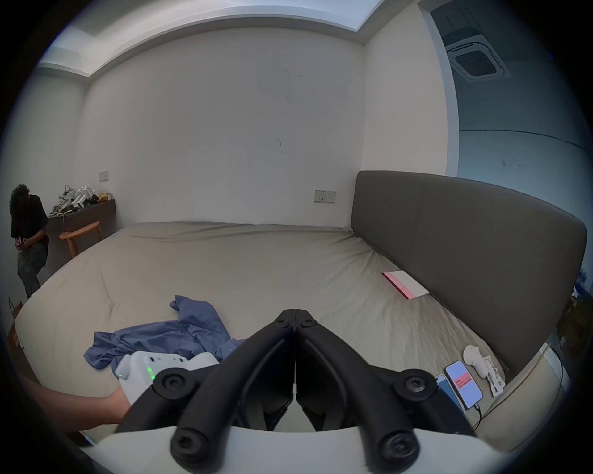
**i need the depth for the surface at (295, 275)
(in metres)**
0.731 m

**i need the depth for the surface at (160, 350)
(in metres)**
0.293 m

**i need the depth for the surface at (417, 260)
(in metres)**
0.699 m

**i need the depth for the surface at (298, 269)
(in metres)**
0.778 m

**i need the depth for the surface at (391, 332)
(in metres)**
0.439 m

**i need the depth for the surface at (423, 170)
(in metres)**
0.709 m

